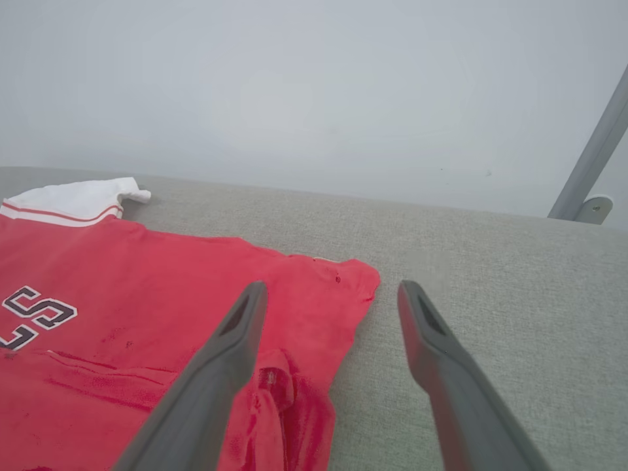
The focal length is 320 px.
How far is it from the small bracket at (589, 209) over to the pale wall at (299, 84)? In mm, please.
530

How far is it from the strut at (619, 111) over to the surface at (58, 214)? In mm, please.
708

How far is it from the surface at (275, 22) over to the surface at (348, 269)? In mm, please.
342

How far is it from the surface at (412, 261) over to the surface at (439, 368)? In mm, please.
221

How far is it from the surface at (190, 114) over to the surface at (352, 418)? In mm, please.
496

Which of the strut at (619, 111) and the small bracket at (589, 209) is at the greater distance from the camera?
small bracket

